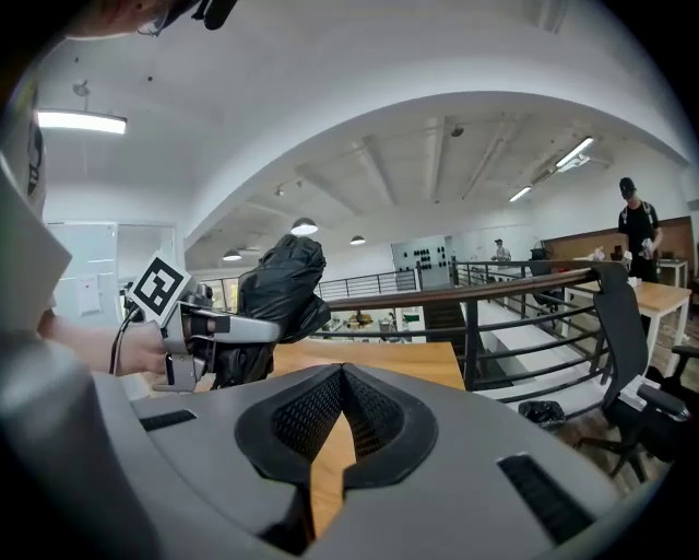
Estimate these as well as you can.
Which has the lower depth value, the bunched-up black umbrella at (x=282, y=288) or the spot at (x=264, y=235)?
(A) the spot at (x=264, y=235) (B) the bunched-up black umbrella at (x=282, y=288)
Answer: (B)
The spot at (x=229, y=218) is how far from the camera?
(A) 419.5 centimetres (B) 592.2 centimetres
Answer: (A)
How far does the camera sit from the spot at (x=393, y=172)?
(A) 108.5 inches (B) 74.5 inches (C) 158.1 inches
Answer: (C)
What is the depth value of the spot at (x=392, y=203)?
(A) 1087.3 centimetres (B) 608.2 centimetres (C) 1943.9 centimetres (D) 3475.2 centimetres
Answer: (B)
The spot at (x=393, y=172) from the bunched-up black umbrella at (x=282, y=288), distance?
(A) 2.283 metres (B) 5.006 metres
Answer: (B)
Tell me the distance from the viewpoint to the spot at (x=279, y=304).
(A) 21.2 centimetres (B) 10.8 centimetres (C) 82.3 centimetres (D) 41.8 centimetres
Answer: (A)
